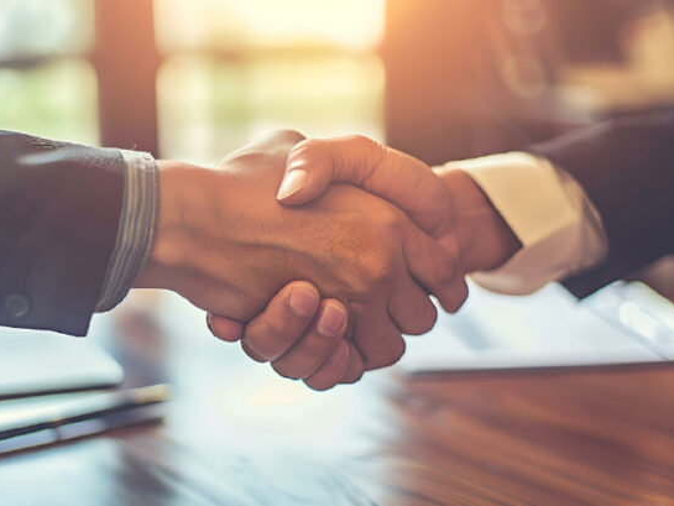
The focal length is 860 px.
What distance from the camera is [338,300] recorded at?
2.83 feet

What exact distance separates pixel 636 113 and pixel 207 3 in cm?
173

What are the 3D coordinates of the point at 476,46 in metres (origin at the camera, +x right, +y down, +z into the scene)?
(0.58, -0.86, 3.59)

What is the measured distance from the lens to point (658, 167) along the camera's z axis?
1031 mm

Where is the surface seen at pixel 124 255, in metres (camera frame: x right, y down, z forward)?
(-0.18, 0.00, 0.75)

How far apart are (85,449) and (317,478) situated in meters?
0.18

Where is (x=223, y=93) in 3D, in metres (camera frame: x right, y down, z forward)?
(-0.47, -0.67, 3.60)

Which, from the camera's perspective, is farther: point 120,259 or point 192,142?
point 192,142

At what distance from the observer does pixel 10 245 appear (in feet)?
2.28

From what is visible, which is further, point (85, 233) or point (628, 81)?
point (628, 81)

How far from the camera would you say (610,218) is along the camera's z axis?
3.34 ft

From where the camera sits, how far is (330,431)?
69cm

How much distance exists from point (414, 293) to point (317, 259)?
0.38 feet

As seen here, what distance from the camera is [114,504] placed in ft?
1.80

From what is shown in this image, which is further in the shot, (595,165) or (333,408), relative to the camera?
(595,165)

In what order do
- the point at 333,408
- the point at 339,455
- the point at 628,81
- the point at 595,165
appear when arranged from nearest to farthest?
1. the point at 339,455
2. the point at 333,408
3. the point at 595,165
4. the point at 628,81

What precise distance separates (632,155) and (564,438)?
48 cm

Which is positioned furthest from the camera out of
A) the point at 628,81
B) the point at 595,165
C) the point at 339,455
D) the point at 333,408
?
the point at 628,81

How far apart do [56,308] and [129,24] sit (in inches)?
111

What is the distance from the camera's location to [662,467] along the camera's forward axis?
24.0 inches

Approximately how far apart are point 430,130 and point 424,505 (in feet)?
10.5

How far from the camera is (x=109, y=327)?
1.05 m

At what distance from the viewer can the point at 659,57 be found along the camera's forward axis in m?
3.35
